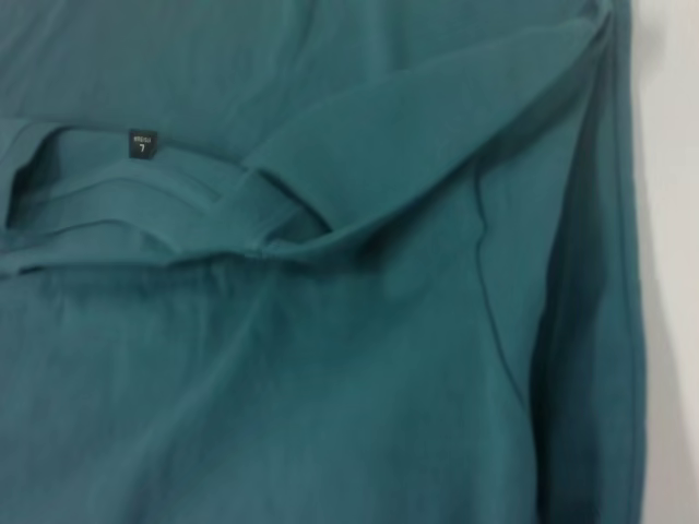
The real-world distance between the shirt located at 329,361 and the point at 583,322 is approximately 0.095 metres.
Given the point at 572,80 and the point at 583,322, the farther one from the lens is the point at 572,80.
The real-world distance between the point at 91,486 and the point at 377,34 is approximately 0.244 metres.
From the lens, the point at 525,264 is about 0.245 metres away.
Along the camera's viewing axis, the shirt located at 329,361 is 0.258 metres out.
